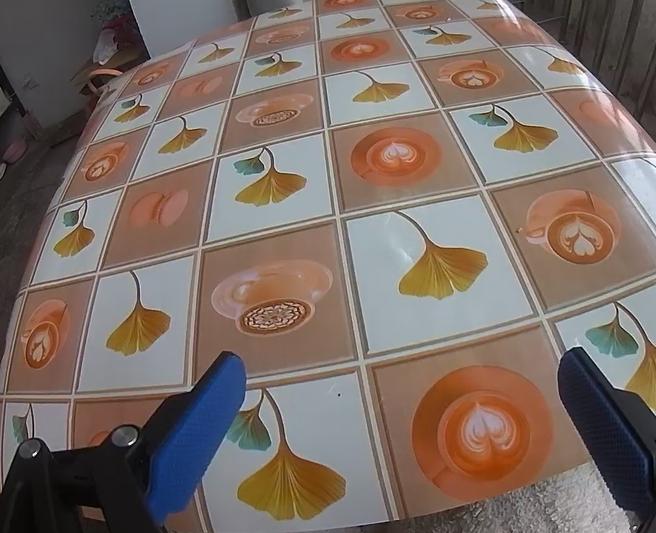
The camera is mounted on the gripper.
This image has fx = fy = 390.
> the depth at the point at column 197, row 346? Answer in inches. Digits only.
8.6
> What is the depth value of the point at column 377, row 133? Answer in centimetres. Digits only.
29.3
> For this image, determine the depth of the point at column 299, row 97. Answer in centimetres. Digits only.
34.8
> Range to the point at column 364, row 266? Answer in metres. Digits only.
0.225
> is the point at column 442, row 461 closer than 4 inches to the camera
no
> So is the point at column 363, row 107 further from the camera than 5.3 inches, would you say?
yes
